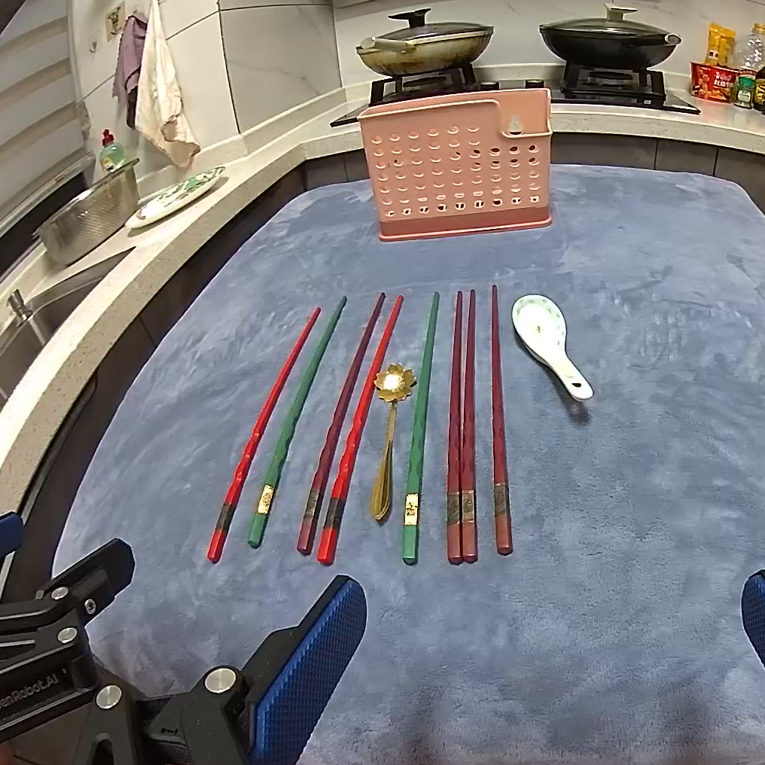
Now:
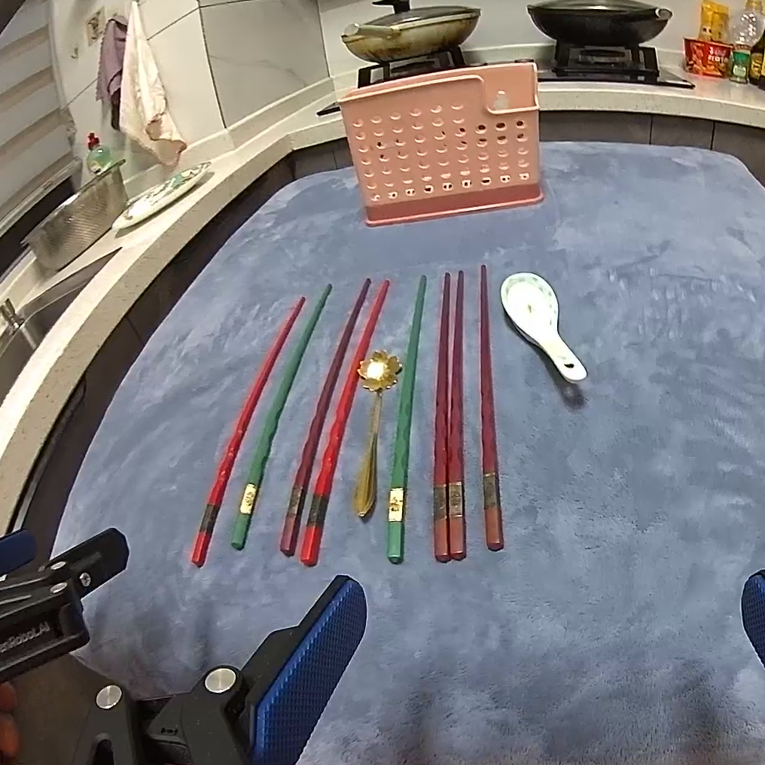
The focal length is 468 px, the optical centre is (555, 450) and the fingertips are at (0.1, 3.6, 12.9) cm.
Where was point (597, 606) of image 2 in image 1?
[598, 608]
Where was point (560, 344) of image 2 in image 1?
[567, 364]
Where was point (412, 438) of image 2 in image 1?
[426, 448]
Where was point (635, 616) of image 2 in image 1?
[632, 617]
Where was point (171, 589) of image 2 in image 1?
[184, 584]
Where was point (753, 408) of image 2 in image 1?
[746, 428]
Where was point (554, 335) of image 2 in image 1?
[562, 355]
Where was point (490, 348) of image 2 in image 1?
[501, 365]
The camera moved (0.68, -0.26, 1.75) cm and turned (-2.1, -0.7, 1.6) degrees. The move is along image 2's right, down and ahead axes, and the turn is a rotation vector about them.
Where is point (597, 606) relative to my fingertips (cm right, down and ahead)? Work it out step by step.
Match in image 1: (598, 608)
Lens distortion: small
Corrected for the turn = (598, 608) rotated by (2.1, 0.7, -1.6) degrees = (607, 588)
Parallax in y = 588 - 606 = -18 px
Pixels from centre = 588 - 450 = 138 px
Depth = (focal length * move down - pixels from centre * move ahead) / parallax = (468 * (-0.26) - 138 * 1.75) / (-18) = (-121.68 - 241.5) / (-18) = -363.18 / (-18) = 20.2 cm
Right of the camera: about 1.9 cm
Down from the camera: about 7.0 cm
From the fingertips = (right, down, depth) - fingertips = (1.9, 7.0, 20.2) - (0.1, 3.6, 12.9) = (1.8, 3.4, 7.3) cm
Between the fingers? no
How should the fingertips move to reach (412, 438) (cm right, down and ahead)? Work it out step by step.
Match in image 1: (426, 448)
Lens distortion: too large to triangulate
Estimated depth: about 25.8 cm
Right of the camera: about -8.2 cm
Down from the camera: about -0.7 cm
From the fingertips = (right, down, depth) - fingertips = (-8.2, -0.7, 25.8) - (0.1, 3.6, 12.9) = (-8.3, -4.3, 12.9) cm
Between the fingers? no
